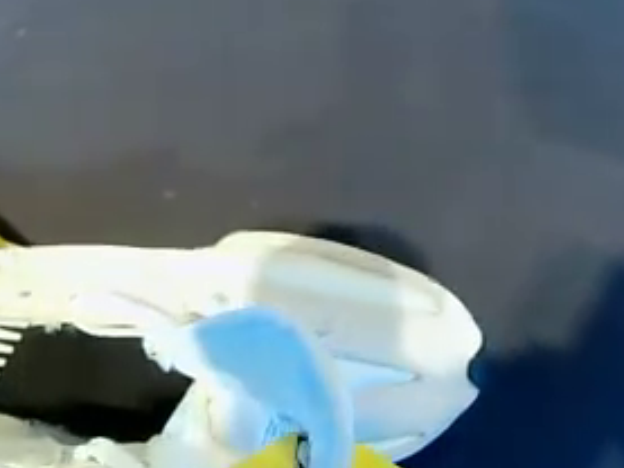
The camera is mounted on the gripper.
- the spot at (55, 356) compared to the spot at (23, 127), nearer: the spot at (55, 356)
- the spot at (143, 154) camera depth: 22.3 centimeters
- measured depth of the spot at (316, 61): 23.1 centimeters
- the spot at (167, 32) z-depth: 23.1 centimeters
- range to the spot at (415, 39): 23.4 centimeters
- the spot at (172, 23) depth from viewpoint: 23.1 centimeters
